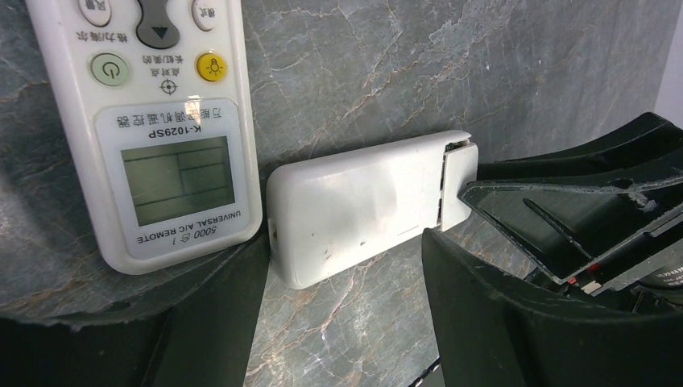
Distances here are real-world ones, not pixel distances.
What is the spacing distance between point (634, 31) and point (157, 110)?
48.7 centimetres

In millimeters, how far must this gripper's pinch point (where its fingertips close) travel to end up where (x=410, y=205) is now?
49

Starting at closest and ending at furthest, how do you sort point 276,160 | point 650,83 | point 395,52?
point 276,160 → point 395,52 → point 650,83

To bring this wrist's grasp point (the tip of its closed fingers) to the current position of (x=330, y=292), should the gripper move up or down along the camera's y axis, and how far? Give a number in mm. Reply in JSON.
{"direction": "down", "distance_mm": 34}

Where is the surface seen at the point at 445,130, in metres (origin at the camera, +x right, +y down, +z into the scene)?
(0.061, -0.039, 0.213)

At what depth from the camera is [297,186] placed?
0.133 meters

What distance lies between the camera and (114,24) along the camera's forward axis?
8.3 centimetres

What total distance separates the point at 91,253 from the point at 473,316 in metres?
0.119

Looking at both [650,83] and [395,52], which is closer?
[395,52]

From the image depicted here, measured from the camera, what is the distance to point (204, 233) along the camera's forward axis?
0.112 metres

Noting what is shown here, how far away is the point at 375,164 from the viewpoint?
0.157 m

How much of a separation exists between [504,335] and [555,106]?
29.5cm

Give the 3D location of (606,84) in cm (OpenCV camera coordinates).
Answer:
(27.6, -11.7, 36.6)

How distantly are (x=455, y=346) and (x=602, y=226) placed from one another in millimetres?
147

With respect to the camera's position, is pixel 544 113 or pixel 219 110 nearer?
pixel 219 110

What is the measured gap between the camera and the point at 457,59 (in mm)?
202

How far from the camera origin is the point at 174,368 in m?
0.069

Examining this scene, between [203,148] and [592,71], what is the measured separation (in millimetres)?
376

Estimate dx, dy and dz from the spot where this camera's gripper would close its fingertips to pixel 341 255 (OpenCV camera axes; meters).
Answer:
(0.000, 0.009, 0.009)

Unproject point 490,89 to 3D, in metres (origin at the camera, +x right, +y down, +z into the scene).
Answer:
(0.096, -0.070, 0.232)

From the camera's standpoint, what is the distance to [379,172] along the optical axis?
0.525 feet

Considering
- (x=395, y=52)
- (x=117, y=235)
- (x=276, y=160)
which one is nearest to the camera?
(x=117, y=235)

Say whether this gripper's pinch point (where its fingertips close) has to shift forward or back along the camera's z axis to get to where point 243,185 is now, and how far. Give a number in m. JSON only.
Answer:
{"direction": "back", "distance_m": 0.033}

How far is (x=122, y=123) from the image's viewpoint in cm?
9.0

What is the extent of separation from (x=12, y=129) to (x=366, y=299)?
174mm

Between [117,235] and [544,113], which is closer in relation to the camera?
[117,235]

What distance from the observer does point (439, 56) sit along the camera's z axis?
19.2cm
